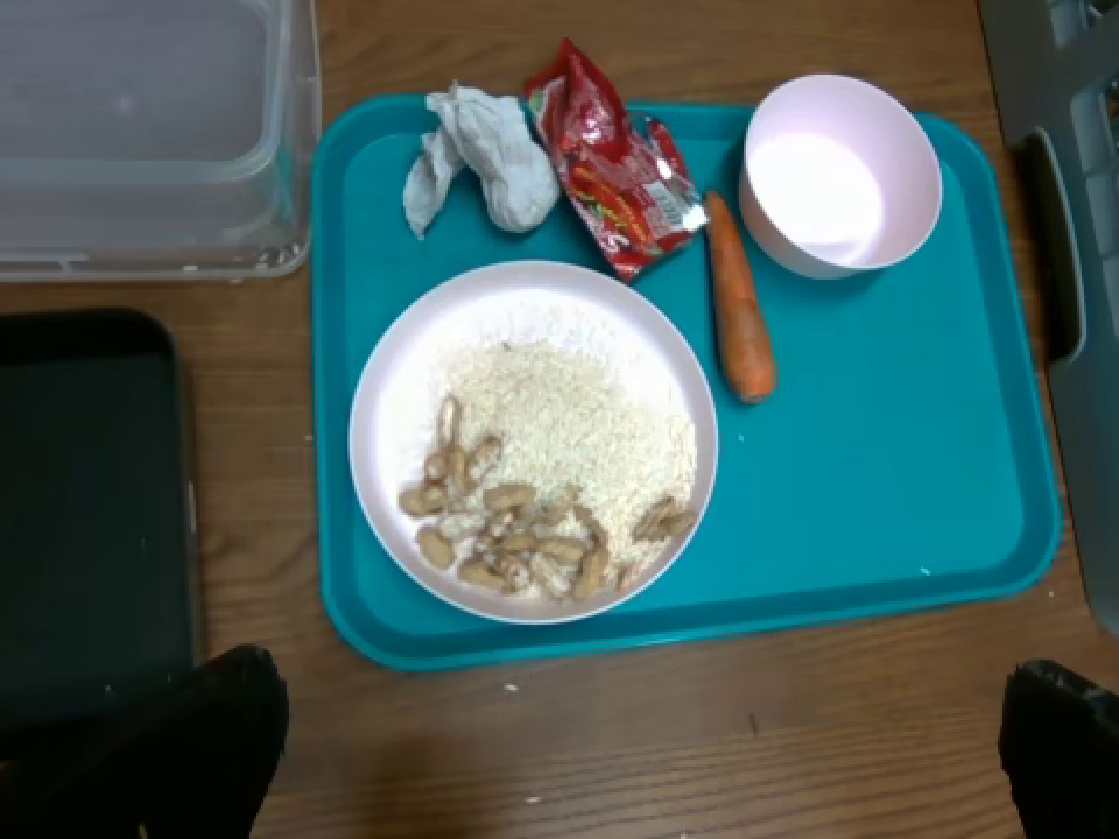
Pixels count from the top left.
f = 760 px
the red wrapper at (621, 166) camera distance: 0.430 metres.
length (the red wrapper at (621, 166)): 0.119 metres.
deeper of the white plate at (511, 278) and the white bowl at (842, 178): The white bowl.
